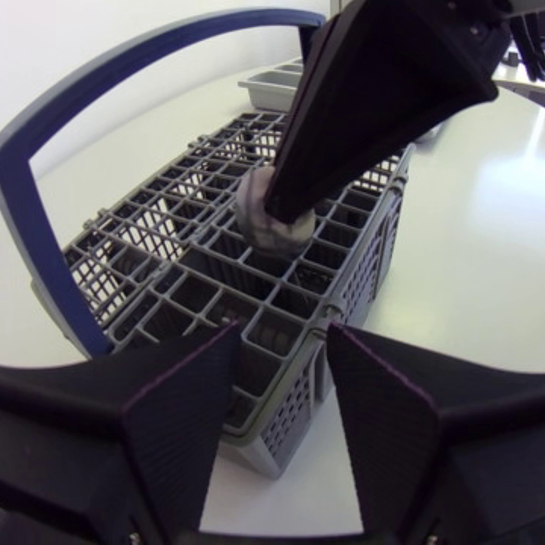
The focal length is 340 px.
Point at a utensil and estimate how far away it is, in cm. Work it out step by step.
Location: (279, 227)
Opposite edges: (240, 182), (302, 249)
Apparent size = sqrt((302 - 240)^2 + (249 - 182)^2) = 91 px
Actual size ≈ 3.9 cm
Depth = focal length * actual size / apparent size = 340 * 3.9 / 91 = 14.6 cm
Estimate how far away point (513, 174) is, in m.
0.40
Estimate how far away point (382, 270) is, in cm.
25.6
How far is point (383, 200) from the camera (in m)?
0.19
